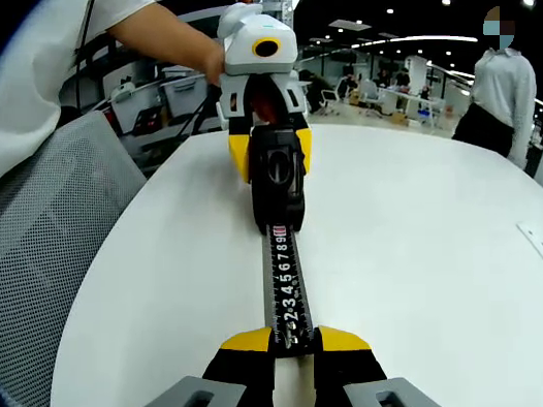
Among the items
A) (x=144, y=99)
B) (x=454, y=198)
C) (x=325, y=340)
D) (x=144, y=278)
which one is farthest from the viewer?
(x=144, y=99)

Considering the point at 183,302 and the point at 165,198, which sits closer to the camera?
the point at 183,302

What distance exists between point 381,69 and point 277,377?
19.321 ft

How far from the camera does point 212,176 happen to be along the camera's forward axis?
31.9 cm

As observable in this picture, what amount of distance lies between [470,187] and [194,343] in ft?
1.47

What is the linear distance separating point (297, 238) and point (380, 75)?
18.736 feet

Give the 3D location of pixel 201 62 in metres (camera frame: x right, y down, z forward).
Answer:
(-0.108, -0.208, 0.263)

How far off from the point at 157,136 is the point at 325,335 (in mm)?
1253

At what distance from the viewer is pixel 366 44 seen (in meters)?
3.96

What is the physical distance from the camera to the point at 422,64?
11.065 feet

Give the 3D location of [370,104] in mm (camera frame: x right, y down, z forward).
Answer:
(2079, -2205, 4081)

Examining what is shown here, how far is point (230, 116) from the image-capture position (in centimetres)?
22.1

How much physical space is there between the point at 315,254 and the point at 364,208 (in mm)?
93

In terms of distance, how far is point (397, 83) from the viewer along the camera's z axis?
399.4 cm

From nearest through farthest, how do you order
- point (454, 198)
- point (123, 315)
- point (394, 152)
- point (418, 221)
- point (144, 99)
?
1. point (123, 315)
2. point (418, 221)
3. point (454, 198)
4. point (394, 152)
5. point (144, 99)

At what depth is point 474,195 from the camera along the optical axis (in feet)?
0.81

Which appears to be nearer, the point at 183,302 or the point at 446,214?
the point at 183,302

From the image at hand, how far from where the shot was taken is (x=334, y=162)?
333 mm

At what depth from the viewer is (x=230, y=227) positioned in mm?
215

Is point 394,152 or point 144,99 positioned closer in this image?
point 394,152

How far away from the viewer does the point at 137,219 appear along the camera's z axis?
23.7 cm

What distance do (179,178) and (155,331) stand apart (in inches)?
9.71

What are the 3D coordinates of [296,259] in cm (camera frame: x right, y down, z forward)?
(1.8, 4.2, 15.8)
